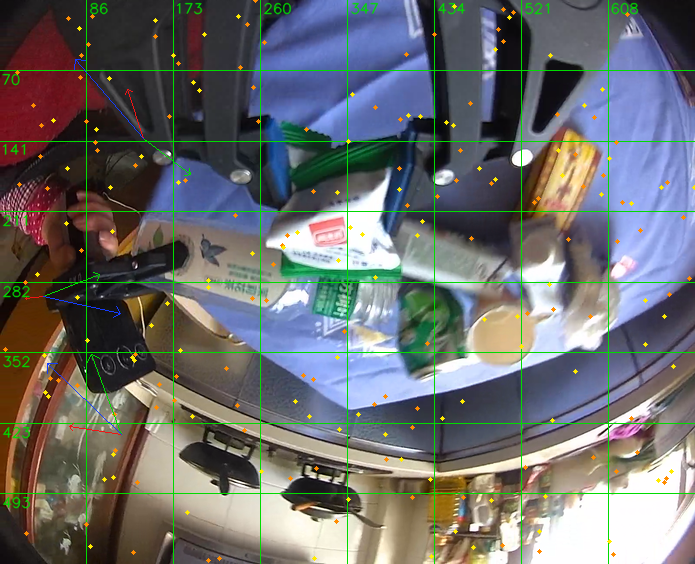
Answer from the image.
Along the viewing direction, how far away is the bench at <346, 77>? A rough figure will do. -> Estimated at 17 cm.
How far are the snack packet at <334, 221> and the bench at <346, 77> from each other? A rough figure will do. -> Around 17 cm.
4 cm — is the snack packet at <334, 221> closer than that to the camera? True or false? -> False
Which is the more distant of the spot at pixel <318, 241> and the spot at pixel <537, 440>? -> The spot at pixel <537, 440> lies farther out.
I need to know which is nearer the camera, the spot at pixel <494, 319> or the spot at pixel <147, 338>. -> The spot at pixel <494, 319> sits closer.
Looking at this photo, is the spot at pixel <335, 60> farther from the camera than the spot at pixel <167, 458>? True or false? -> False
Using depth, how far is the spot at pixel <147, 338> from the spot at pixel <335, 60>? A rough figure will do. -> Approximately 85 cm.
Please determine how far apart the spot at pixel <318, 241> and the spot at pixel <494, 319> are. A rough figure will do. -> Best guess: 21 cm.
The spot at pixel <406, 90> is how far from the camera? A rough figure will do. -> The spot at pixel <406, 90> sits about 17 cm away.
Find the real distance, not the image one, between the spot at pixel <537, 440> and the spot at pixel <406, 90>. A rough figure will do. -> Close to 81 cm.
